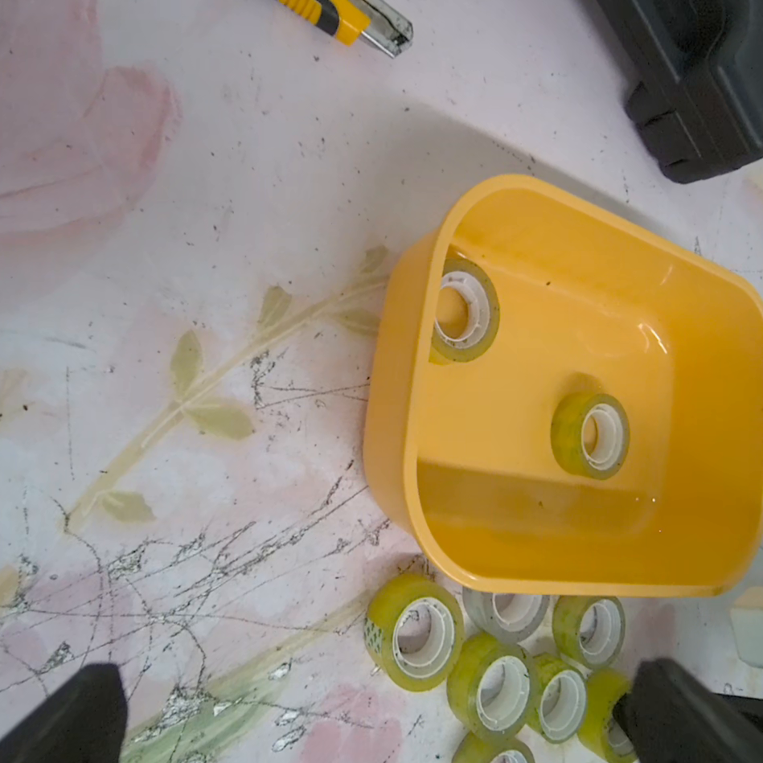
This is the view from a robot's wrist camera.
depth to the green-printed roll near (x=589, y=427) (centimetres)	32.7
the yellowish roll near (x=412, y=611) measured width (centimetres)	5.1
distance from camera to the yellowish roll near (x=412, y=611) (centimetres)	27.4
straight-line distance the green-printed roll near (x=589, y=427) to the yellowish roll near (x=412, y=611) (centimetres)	14.8
